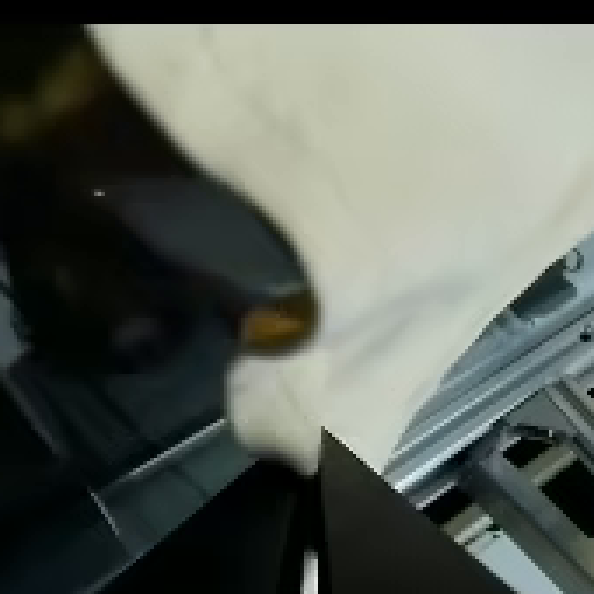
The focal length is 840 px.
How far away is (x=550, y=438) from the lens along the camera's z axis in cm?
42.1

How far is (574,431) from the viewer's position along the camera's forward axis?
16.29 inches

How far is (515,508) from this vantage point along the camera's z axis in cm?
49.0

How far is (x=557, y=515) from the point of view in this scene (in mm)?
480

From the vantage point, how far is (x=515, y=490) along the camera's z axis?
491mm

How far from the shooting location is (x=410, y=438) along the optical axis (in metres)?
0.405

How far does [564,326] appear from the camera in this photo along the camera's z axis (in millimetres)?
439
